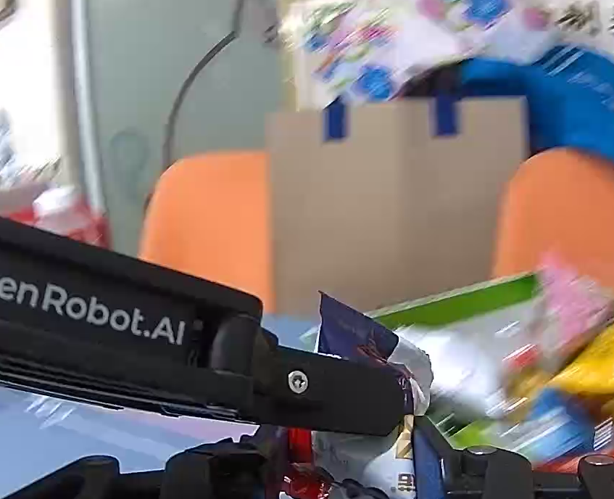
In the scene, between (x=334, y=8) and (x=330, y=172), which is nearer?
(x=330, y=172)

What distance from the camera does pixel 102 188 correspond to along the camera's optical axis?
1496 mm

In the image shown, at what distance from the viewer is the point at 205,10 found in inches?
47.24

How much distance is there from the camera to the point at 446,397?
0.763 ft

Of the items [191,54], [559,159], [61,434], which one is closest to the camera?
[61,434]

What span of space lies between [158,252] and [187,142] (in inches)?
14.30

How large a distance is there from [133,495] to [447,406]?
179 millimetres

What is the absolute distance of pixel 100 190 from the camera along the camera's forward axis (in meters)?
1.502

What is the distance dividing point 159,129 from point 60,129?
0.415 meters

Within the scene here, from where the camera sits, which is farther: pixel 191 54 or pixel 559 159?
pixel 191 54

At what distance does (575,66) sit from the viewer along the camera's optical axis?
2.579ft

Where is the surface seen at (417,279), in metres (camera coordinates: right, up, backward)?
(0.168, -0.045, -0.814)

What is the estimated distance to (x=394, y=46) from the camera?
81.0cm

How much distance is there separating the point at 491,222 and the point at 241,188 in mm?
454

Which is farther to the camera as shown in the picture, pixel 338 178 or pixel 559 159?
pixel 338 178

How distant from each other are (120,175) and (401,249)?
944mm

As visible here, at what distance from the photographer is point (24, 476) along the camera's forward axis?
0.977 ft

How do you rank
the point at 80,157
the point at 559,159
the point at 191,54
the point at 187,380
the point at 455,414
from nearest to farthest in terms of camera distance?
the point at 187,380, the point at 455,414, the point at 559,159, the point at 191,54, the point at 80,157

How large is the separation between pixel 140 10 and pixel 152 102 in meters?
0.257

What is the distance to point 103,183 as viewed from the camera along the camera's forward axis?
1492 mm

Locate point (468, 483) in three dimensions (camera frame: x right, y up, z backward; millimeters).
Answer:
(29, -42, -88)

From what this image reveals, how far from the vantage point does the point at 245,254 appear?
3.138ft

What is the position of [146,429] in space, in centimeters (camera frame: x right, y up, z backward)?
(-11.3, -12.2, -34.9)
